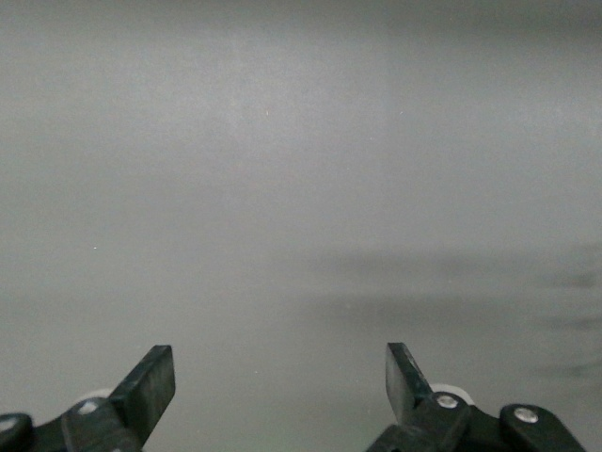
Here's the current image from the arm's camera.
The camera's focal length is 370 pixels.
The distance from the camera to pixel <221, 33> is 49.5 cm.
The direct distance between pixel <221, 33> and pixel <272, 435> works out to 62.0 cm.
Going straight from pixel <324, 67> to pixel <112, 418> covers 49.0 cm.
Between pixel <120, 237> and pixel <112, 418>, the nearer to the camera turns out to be pixel <112, 418>.
